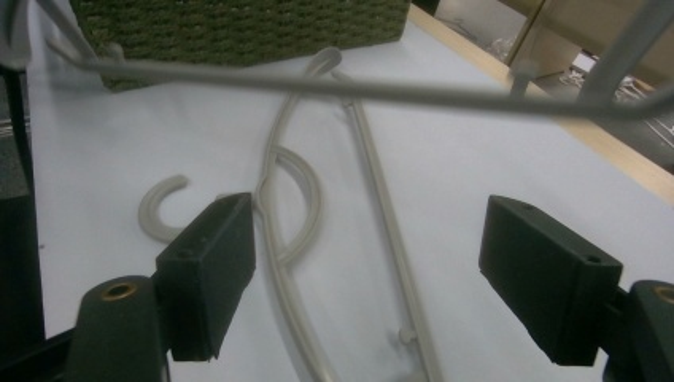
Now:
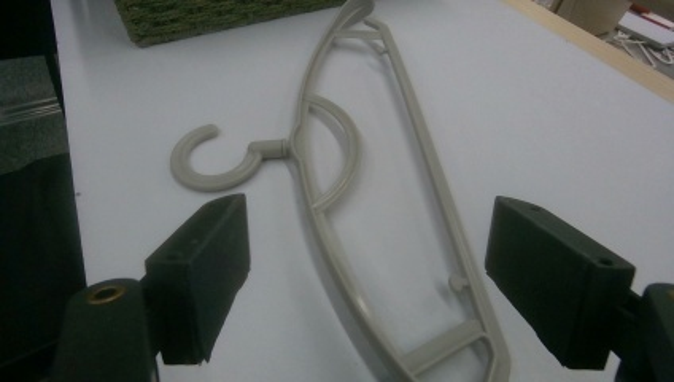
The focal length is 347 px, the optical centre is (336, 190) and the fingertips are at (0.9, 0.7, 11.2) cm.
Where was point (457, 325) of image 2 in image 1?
[405, 376]
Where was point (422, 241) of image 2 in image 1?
[376, 293]
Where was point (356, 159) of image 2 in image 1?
[318, 211]
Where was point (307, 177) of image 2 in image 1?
[271, 229]
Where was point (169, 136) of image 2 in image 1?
[137, 186]
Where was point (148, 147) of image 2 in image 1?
[116, 197]
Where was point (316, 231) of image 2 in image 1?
[278, 284]
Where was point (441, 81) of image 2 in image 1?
[400, 133]
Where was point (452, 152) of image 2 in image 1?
[408, 203]
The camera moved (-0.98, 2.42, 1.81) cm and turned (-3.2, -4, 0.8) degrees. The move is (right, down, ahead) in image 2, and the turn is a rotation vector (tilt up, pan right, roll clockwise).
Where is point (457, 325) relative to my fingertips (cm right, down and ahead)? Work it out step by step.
In image 1: (405, 376)
Lens distortion: small
Without the rotation = (405, 376) rotated by (3.2, 4, -0.8) degrees = (431, 353)
Shift in y = 353 - 325 = 28 px
Pixels from centre = 353 - 190 = 163 px
Depth = (focal length * move down - pixels from centre * move ahead) / shift = (347 * 2.42 - 163 * 1.81) / 28 = (839.74 - 295.03) / 28 = 544.71 / 28 = 19.5 cm
Right of the camera = (x - centre x) * depth / focal length = (457 - 336) * 19.5 / 347 = 6.8 cm
Down from the camera = (y - centre y) * depth / focal length = (325 - 190) * 19.5 / 347 = 7.6 cm
Offset = (right, down, depth) - fingertips = (6.8, 7.6, 19.5) - (0.9, 0.7, 11.2) = (5.9, 6.9, 8.3) cm
If I closed now, would that point be between the fingertips? no
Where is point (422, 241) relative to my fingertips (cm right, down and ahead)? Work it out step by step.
In image 1: (376, 293)
Lens distortion: small
Without the rotation = (376, 293) rotated by (3.2, 4, -0.8) degrees = (401, 272)
Shift in y = 272 - 241 = 31 px
Pixels from centre = 272 - 190 = 82 px
Depth = (focal length * move down - pixels from centre * move ahead) / shift = (347 * 2.42 - 82 * 1.81) / 31 = (839.74 - 148.42) / 31 = 691.32 / 31 = 22.3 cm
Right of the camera = (x - centre x) * depth / focal length = (422 - 336) * 22.3 / 347 = 5.5 cm
Down from the camera = (y - centre y) * depth / focal length = (241 - 190) * 22.3 / 347 = 3.3 cm
Offset = (right, down, depth) - fingertips = (5.5, 3.3, 22.3) - (0.9, 0.7, 11.2) = (4.6, 2.6, 11.1) cm
If I closed now, would that point be between the fingertips? no
